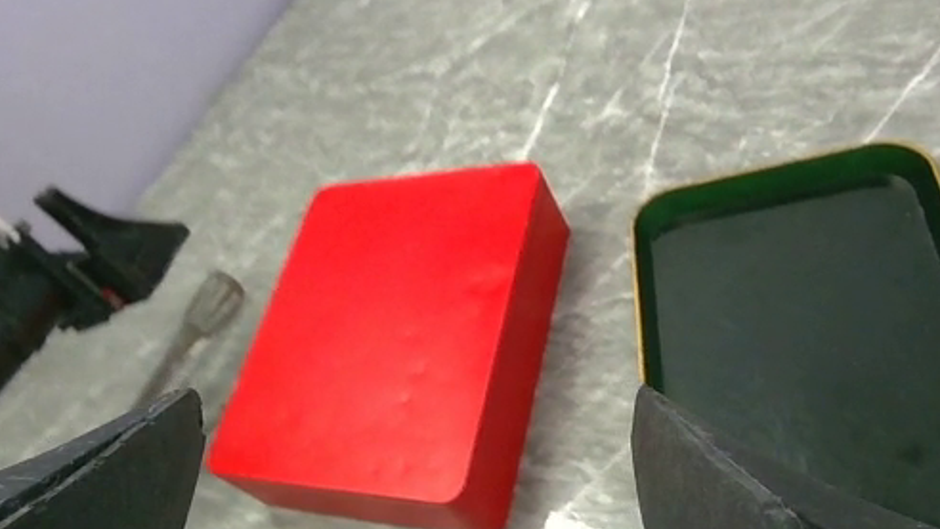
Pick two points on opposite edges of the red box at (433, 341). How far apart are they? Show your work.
Real size ≈ 20.6 cm
Edge pixels: (268, 305), (539, 364)
Size in pixels = √((539 - 268)² + (364 - 305)²) = 277 px
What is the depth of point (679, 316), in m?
0.484
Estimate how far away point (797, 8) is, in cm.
58.8
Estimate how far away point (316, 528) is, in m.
0.523
